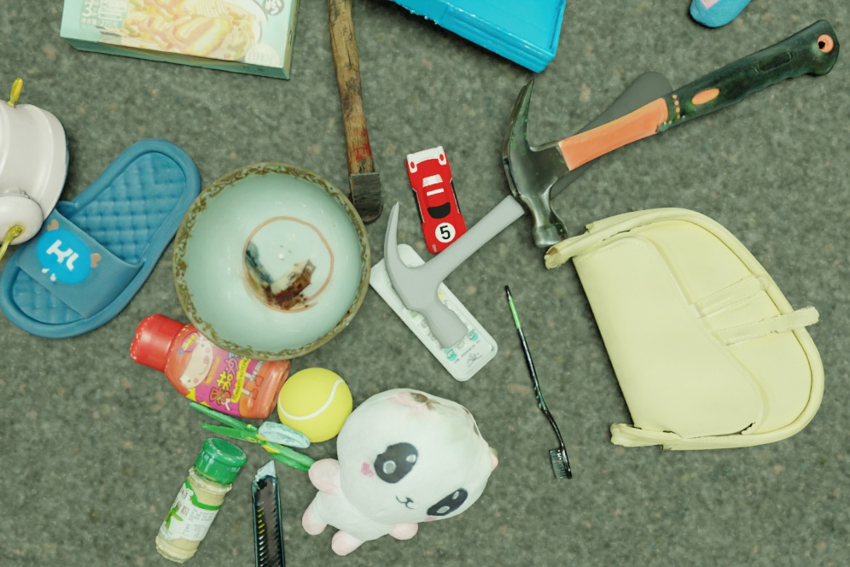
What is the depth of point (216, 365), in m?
0.672
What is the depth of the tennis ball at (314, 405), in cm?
69.0
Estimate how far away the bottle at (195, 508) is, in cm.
70.4
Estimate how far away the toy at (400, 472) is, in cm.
67.9
